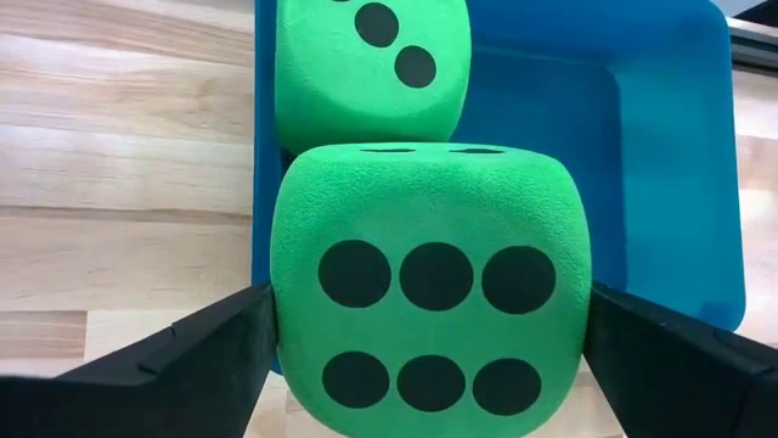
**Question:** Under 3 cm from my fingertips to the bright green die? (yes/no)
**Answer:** yes

